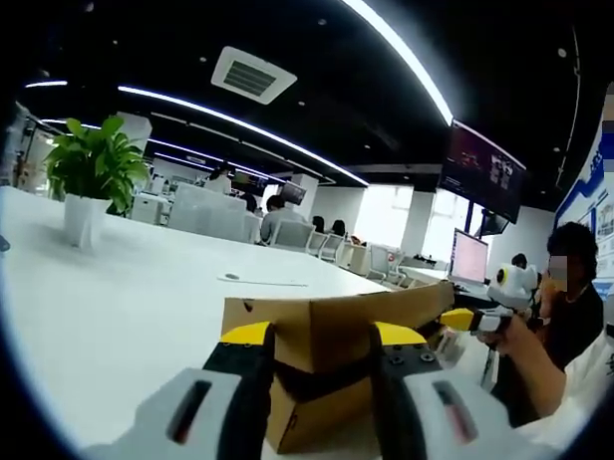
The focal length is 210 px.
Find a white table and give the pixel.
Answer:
[114, 291]

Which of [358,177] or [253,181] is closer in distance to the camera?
[253,181]

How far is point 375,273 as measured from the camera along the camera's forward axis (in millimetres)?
2843

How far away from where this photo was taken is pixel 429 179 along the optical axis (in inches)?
172.79

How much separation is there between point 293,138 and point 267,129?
24.88 inches

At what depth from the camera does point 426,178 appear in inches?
174.10

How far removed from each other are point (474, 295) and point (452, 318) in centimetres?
12.2

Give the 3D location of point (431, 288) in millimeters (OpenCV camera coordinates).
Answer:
(133, 63, 192)

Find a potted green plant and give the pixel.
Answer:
(94, 176)

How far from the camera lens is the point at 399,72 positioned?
1685mm

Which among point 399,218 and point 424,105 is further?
point 399,218

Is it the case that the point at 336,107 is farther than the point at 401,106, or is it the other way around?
the point at 336,107

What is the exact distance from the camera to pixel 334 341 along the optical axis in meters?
0.10

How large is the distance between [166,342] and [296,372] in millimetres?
216

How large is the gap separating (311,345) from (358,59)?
2560mm

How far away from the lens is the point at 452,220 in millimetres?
4006

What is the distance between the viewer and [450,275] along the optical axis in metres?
0.76

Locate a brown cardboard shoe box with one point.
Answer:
(323,390)

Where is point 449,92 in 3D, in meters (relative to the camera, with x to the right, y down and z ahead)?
(1.528, -1.539, 1.526)

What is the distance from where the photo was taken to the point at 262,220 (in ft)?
7.93
